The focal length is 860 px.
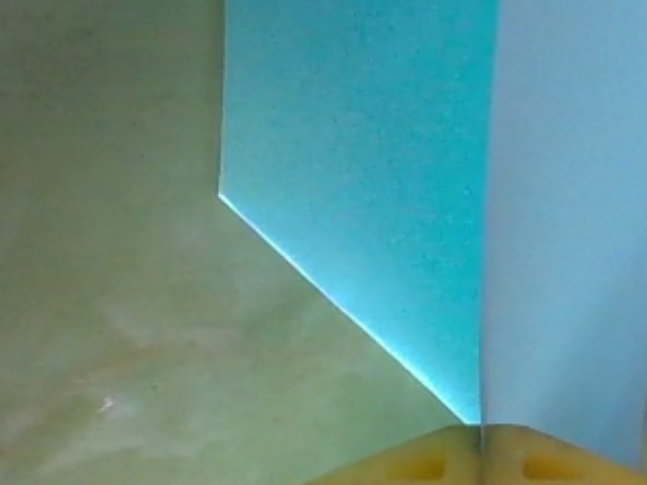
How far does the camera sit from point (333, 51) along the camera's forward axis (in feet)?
0.280

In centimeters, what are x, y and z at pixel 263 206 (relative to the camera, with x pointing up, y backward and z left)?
(0.4, -9.8, 0.6)

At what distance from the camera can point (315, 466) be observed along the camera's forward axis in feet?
0.418

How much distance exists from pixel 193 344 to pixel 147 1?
0.041m

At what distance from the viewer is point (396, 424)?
13.6cm

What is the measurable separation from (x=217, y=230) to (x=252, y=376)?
2.2 cm

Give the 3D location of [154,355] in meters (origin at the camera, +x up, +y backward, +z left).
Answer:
(-0.013, -0.105, 0.019)

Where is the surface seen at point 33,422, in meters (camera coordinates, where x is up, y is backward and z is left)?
(-0.018, -0.098, 0.029)

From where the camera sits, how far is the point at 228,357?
0.112 m

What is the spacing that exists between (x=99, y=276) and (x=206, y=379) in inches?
0.83

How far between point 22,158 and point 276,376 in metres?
0.045

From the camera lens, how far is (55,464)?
101mm

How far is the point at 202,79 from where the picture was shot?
3.82 inches

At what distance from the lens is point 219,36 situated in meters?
0.096

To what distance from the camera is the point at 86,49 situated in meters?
0.088

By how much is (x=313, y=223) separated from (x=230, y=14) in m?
0.025

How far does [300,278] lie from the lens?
0.115 m
